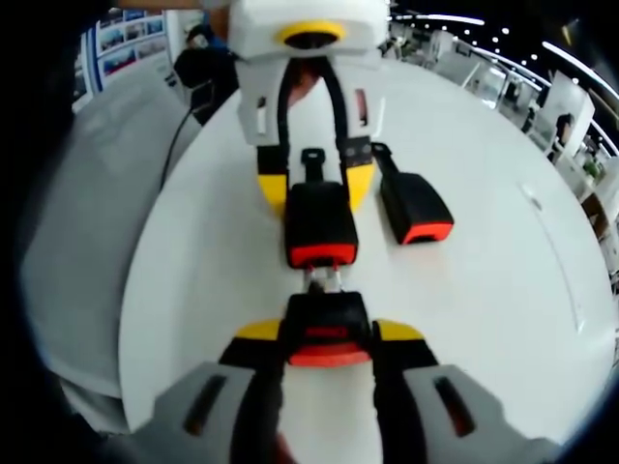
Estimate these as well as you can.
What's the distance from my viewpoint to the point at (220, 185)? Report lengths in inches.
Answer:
8.2 inches.
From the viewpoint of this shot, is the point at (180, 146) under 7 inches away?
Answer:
No.
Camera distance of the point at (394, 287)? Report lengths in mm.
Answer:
145 millimetres.
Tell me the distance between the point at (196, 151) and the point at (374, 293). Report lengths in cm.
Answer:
30.7 centimetres.
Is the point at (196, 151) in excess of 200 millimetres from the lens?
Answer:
Yes.
